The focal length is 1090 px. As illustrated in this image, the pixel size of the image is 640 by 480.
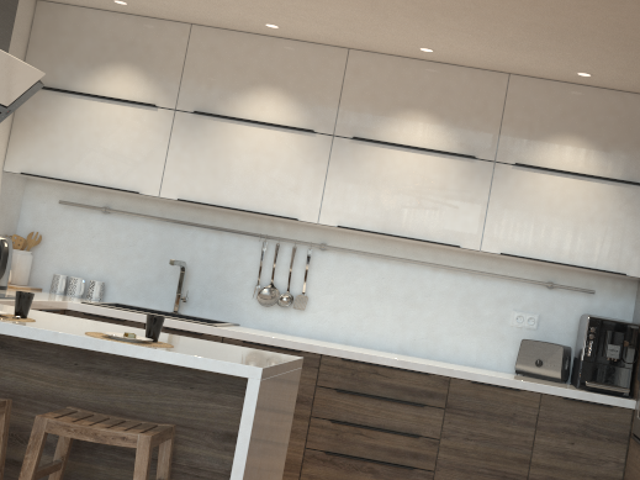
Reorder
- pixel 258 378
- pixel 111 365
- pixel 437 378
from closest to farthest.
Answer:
pixel 258 378 < pixel 111 365 < pixel 437 378

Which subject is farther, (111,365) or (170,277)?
(170,277)

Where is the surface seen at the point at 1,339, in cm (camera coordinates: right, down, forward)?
(-112, 35, 401)

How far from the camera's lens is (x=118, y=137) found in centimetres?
594

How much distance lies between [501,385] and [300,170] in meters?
1.54

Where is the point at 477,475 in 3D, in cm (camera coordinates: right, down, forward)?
(77, 114, 528)

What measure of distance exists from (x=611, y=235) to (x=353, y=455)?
172 centimetres

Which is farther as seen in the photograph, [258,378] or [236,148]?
[236,148]

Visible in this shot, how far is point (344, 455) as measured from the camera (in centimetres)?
537

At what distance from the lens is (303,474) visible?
17.8ft

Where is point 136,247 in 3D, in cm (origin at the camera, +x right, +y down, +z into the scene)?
(-102, 4, 622)

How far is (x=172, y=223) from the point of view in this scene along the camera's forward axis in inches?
244

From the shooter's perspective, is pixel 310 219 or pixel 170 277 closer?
pixel 310 219

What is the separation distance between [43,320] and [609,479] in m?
2.75

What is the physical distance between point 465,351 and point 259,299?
1159 mm

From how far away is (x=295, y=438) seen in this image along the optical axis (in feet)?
17.8

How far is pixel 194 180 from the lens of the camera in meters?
5.86

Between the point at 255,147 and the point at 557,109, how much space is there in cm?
160

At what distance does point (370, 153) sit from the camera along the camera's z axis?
573cm

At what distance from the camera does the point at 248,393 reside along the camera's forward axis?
11.9 ft

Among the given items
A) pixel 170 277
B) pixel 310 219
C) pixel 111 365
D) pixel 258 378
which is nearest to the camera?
pixel 258 378

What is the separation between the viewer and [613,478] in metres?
5.18

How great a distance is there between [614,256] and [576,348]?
55 cm
